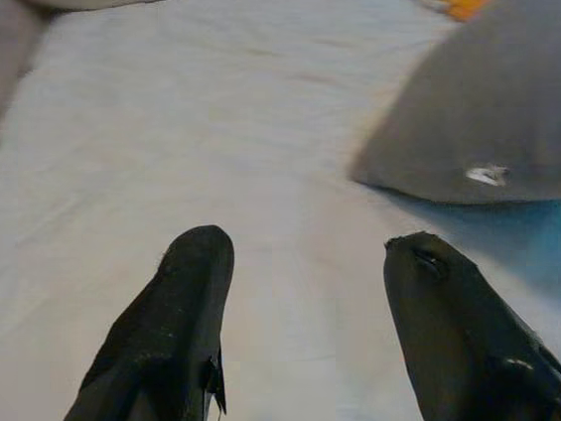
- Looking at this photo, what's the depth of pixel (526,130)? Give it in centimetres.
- 27.7 centimeters
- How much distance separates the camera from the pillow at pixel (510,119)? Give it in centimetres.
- 28.5 centimeters
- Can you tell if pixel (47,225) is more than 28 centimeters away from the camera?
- yep
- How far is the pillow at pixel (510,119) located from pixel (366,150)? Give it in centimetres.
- 13.0 centimeters
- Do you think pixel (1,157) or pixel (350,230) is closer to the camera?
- pixel (350,230)
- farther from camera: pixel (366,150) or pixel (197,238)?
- pixel (366,150)
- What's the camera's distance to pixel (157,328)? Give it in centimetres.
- 6.3 centimeters
